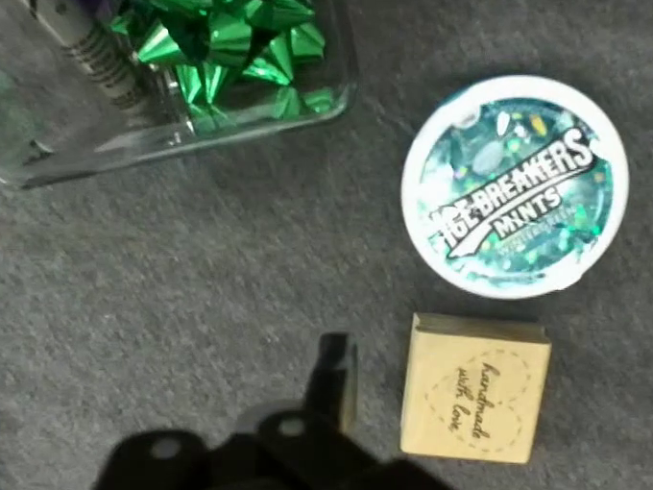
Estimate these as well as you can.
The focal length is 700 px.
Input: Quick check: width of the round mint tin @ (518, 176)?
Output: 77 millimetres
